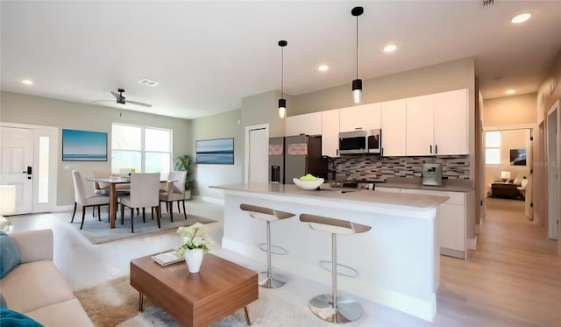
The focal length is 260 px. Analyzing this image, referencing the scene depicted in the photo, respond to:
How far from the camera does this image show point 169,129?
8.08 m

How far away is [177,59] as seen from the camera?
3689 mm

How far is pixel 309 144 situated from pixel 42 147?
239 inches

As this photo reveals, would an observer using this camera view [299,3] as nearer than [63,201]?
Yes

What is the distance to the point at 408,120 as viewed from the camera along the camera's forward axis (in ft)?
12.4

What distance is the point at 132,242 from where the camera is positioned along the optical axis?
3779 mm

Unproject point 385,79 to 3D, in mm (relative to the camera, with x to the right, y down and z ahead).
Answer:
(1739, -1397, 4270)

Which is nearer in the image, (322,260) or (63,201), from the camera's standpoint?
(322,260)

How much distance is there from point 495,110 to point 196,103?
6845mm

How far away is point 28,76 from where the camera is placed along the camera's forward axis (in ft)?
14.5

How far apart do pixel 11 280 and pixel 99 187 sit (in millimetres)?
4695

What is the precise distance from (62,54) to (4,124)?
3.38 meters

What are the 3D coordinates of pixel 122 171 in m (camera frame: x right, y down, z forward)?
(-3.68, 0.18, 5.99)

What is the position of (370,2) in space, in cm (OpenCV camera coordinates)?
(82, -148, 236)

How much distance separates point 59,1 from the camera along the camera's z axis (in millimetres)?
2383

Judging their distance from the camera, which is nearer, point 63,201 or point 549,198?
point 549,198

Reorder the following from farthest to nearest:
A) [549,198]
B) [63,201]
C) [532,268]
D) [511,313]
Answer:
[63,201]
[549,198]
[532,268]
[511,313]

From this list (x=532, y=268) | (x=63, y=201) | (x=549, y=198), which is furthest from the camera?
(x=63, y=201)

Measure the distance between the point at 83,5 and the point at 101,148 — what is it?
16.8ft

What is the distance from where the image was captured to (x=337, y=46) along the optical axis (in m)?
3.28

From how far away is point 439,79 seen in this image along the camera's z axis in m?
3.75

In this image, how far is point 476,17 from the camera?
2596 mm

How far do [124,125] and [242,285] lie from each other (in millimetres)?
7033
